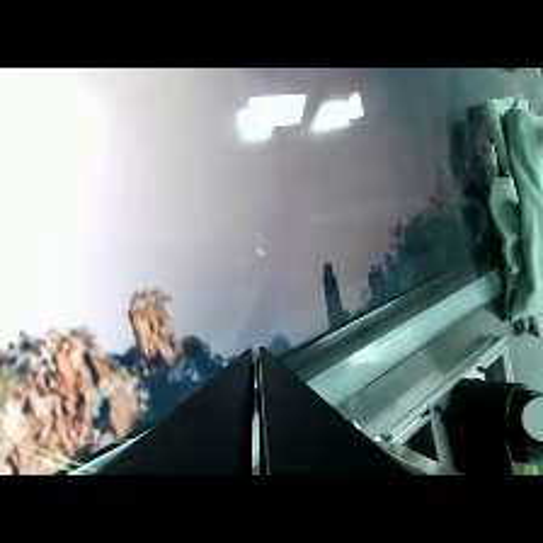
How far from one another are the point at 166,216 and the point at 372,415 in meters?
0.327

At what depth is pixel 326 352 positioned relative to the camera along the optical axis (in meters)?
0.590

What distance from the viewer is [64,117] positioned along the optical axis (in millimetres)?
388

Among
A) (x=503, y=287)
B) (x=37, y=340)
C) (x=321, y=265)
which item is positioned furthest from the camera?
(x=503, y=287)

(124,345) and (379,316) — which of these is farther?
(379,316)

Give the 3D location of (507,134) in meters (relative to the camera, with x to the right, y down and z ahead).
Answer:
(0.371, -0.213, 0.848)

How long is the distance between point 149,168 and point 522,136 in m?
0.624

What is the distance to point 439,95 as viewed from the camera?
775 mm

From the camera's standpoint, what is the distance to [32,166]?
1.225ft

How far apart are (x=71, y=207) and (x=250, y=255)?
0.175m

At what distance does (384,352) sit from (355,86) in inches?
11.61

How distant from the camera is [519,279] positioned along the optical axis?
0.875 meters

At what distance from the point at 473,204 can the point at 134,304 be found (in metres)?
0.589

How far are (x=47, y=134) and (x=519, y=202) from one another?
697 mm

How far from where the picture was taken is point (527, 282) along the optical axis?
870 millimetres

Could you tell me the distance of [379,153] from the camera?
0.669 metres

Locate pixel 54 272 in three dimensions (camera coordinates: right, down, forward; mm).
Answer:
(-132, -5, 386)

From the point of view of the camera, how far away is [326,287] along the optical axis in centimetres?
59.3

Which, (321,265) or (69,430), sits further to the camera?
(321,265)

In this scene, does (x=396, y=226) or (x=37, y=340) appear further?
(x=396, y=226)

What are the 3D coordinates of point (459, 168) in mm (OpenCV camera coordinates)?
(287, -157, 810)

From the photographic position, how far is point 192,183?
469 mm

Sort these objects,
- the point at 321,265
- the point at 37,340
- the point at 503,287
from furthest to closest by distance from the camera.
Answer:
the point at 503,287, the point at 321,265, the point at 37,340
